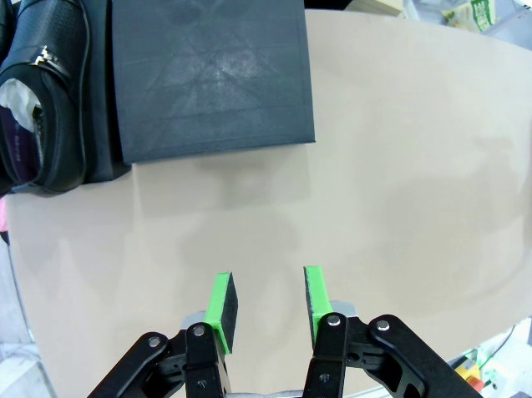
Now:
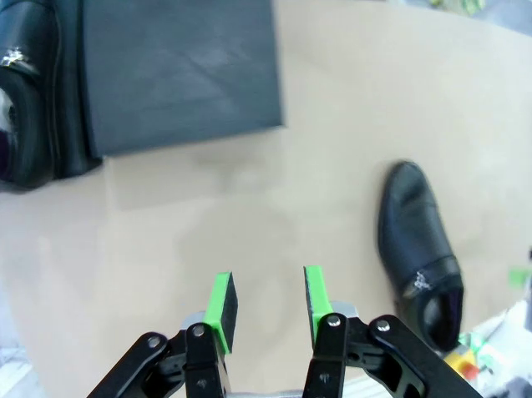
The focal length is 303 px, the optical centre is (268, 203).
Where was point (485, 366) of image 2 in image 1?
[489, 381]
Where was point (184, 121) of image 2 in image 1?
[214, 131]
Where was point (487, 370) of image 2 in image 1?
[491, 384]
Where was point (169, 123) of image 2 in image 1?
[199, 132]
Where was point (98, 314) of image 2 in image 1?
[114, 317]
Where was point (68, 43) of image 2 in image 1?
[97, 45]
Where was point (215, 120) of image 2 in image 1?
[244, 131]
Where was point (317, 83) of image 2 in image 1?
[343, 98]
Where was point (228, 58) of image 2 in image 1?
[259, 71]
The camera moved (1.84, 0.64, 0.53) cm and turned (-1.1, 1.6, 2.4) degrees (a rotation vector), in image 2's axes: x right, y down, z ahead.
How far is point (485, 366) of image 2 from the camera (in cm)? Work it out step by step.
Match in image 1: (489, 381)
Lens distortion: too large to triangulate
Depth ≈ 56.3 cm
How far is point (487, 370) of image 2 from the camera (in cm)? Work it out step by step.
Match in image 1: (491, 384)
Lens distortion: too large to triangulate
Depth ≈ 56.1 cm
